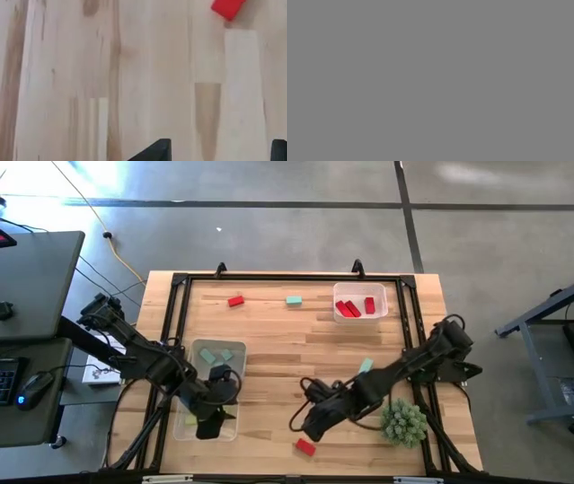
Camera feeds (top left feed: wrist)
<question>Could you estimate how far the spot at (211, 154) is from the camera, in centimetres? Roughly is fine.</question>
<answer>31 centimetres</answer>
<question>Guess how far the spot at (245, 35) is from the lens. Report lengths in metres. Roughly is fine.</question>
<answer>0.35 metres</answer>
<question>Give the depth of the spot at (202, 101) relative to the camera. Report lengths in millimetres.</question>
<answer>327 millimetres</answer>
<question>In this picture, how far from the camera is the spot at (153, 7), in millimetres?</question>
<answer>359 millimetres</answer>
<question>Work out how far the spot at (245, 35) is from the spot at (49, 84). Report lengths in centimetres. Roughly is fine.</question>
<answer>23 centimetres</answer>
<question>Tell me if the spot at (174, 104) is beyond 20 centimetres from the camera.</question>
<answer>yes</answer>
